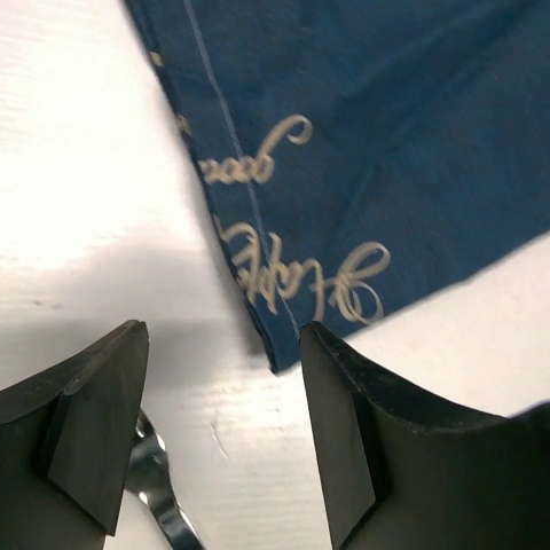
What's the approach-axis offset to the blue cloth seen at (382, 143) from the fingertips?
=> 10.1 centimeters
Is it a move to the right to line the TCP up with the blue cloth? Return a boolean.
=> true
